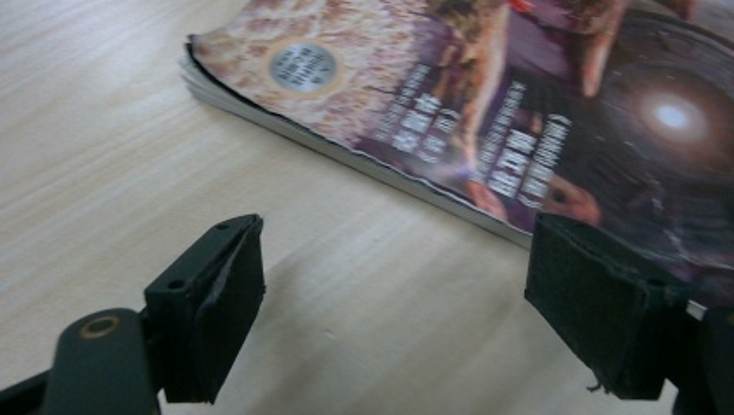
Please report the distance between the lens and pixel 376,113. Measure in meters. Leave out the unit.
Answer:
0.129
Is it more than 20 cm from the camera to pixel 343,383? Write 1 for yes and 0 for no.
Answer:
0
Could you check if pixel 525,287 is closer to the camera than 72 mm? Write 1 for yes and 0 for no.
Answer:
0
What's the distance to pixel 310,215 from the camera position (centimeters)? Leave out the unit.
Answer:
12.0
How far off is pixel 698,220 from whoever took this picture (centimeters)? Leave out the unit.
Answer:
11.2
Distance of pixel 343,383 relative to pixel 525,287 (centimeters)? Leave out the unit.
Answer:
5.8
